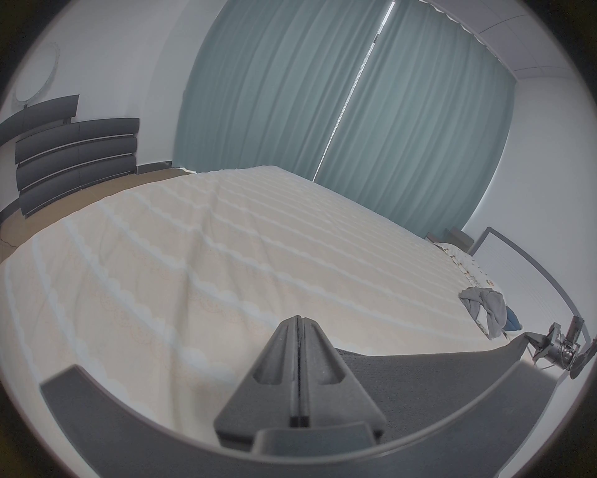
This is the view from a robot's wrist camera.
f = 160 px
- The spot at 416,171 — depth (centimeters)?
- 114.8 cm
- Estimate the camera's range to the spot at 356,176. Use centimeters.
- 126.4 cm
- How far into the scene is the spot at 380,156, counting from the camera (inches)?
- 45.7 in
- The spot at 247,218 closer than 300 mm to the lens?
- no
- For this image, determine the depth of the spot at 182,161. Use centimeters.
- 156.4 cm
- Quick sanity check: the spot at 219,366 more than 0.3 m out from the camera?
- no
